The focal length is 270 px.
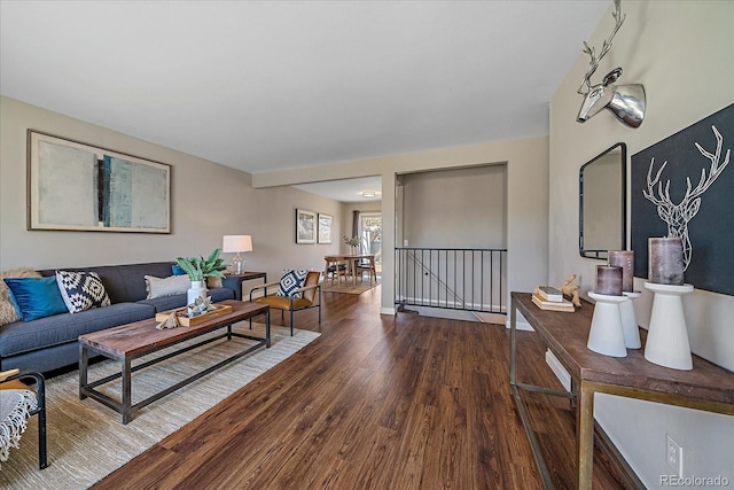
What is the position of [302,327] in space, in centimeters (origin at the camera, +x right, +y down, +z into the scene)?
(-85, 108, 350)

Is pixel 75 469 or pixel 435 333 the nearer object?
pixel 75 469

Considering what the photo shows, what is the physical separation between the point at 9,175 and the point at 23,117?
585 millimetres

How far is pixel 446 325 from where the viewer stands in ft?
12.0

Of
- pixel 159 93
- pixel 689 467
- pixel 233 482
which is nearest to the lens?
pixel 689 467

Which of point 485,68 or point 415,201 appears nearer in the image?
point 485,68

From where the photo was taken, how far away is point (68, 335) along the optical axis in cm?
215

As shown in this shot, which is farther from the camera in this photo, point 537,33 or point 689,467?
point 537,33

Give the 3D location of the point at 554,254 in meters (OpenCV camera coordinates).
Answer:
(1.67, 0.08, 2.37)

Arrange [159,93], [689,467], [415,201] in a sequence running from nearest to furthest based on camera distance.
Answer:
[689,467], [159,93], [415,201]

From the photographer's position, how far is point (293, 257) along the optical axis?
6590 millimetres

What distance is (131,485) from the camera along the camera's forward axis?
124cm

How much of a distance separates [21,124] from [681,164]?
193 inches

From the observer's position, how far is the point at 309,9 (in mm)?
1545

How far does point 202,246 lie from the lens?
4375 millimetres

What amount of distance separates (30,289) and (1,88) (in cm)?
183

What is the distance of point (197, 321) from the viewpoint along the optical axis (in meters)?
2.20

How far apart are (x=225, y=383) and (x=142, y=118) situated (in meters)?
2.97

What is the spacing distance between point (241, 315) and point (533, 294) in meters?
2.45

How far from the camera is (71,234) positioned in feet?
9.73

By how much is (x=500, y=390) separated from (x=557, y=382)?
1.84ft

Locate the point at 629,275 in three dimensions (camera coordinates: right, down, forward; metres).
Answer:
(1.10, 0.13, 1.12)

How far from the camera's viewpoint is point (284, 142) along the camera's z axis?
3.68m
